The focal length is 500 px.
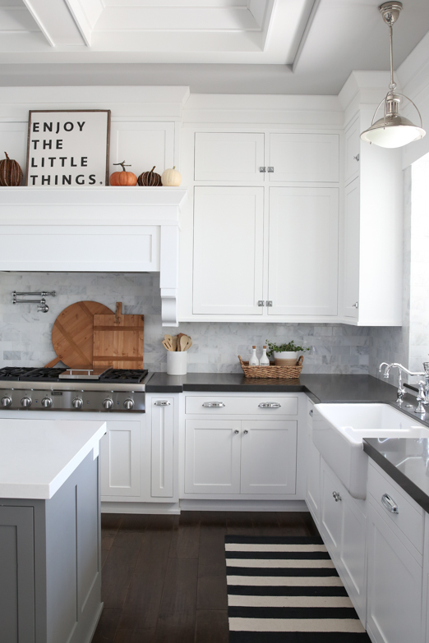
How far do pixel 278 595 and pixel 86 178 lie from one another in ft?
9.20

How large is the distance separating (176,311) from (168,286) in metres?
0.22

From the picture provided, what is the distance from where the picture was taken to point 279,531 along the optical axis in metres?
3.20

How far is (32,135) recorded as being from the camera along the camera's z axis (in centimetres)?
343

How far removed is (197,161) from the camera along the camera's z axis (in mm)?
3575

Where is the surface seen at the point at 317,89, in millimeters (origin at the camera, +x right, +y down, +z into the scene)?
(724, -1630, 3452)

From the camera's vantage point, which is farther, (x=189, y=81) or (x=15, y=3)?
(x=189, y=81)

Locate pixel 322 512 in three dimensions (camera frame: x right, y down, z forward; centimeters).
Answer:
(63, 112, 296)

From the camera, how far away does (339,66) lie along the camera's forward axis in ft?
10.0

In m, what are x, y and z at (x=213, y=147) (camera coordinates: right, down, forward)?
(-0.01, -1.27, 3.58)

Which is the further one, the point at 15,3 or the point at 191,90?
the point at 191,90

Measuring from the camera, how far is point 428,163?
3056mm

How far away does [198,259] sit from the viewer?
11.8ft

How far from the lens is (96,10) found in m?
2.72

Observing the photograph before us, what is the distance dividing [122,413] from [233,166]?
6.29ft

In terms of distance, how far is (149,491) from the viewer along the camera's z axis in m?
3.38

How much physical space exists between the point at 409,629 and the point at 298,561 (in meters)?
1.24

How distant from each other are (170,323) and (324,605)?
6.49 ft

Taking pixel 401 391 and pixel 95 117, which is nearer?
pixel 401 391

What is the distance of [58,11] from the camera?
255 centimetres

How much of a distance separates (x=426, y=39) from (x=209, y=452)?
2786 mm
